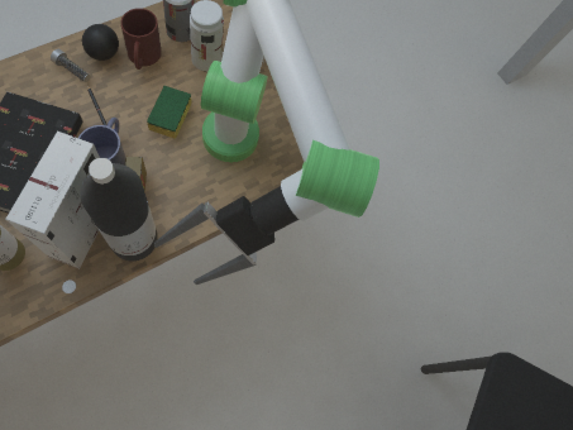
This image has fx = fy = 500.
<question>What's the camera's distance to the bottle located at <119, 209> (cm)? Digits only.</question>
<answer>67.5</answer>
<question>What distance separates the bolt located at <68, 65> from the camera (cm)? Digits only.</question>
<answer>98.7</answer>
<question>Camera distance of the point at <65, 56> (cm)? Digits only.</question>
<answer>99.8</answer>
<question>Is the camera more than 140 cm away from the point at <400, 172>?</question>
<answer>yes</answer>
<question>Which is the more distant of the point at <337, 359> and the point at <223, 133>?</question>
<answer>point at <337, 359></answer>
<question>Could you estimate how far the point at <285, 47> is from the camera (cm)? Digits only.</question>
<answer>70.6</answer>
